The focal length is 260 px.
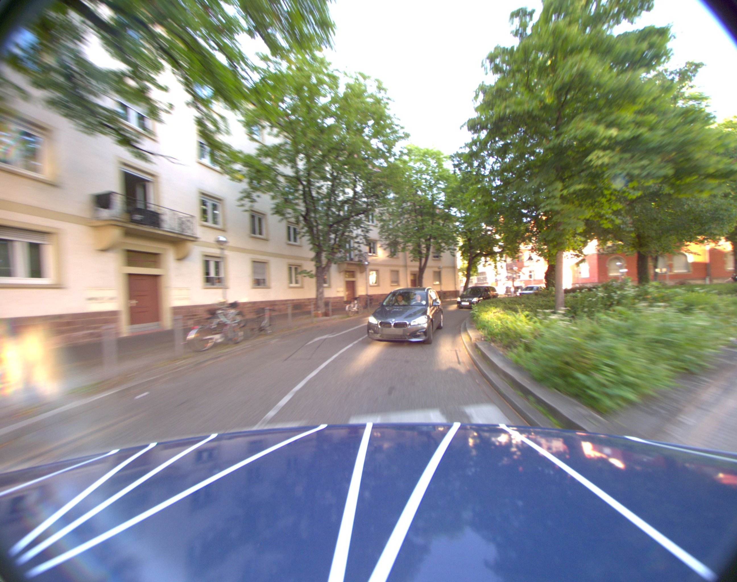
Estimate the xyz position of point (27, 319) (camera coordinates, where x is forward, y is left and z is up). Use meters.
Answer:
(7.07, 9.35, -0.70)

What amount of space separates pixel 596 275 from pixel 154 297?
46940mm

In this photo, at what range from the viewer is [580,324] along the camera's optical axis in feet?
23.0

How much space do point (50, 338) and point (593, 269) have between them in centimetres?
4931

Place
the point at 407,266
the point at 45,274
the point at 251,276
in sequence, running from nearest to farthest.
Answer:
the point at 45,274
the point at 251,276
the point at 407,266

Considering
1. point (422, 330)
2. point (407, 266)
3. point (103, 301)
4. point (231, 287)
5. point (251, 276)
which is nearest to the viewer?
point (422, 330)

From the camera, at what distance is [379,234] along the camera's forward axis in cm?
2619

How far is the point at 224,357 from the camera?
691 centimetres

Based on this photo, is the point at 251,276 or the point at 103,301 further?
the point at 251,276

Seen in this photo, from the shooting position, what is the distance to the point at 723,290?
50.6ft

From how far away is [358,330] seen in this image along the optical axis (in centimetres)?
1111

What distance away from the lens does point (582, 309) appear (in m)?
7.62

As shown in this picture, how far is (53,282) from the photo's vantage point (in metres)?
7.63

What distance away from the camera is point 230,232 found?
13927 millimetres

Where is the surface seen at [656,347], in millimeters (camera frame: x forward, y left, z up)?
(3633, -4028, -759)

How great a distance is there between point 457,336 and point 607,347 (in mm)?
5121

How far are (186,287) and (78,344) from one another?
4.09 meters

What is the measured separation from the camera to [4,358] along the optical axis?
21.7 feet

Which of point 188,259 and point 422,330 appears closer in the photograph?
point 422,330

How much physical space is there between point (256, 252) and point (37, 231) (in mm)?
8647

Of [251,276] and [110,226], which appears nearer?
[110,226]

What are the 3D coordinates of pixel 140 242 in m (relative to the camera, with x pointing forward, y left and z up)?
(9.91, 8.81, 1.96)

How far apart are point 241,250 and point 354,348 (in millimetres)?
10580
